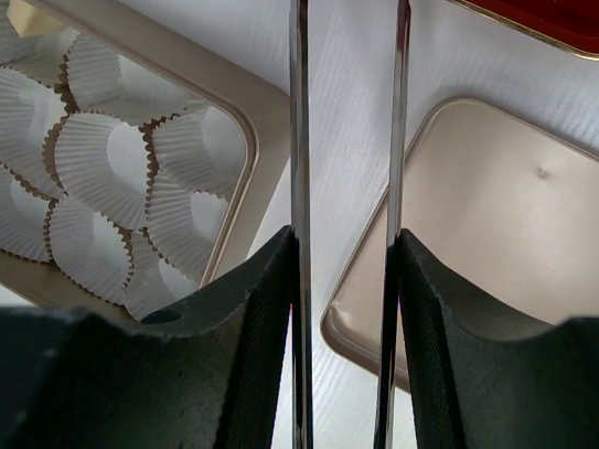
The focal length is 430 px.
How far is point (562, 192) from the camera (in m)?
0.224
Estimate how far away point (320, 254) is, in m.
0.273
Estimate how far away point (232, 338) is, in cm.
6.9
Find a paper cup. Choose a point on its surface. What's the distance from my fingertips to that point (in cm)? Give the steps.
Where the fingertips would meet: pixel (345, 235), depth ~ 14.9 cm
Paper cup: pixel (88, 245), depth ~ 28.7 cm
Ahead = object depth - fingertip depth = 28.7 - 14.9 = 13.8 cm
Right of the fingertips ~ -17.5 cm
Down from the fingertips ~ 2.3 cm
Distance = sqrt(ahead**2 + right**2 + down**2) = sqrt(13.8**2 + (-17.5)**2 + 2.3**2) = 22.4 cm
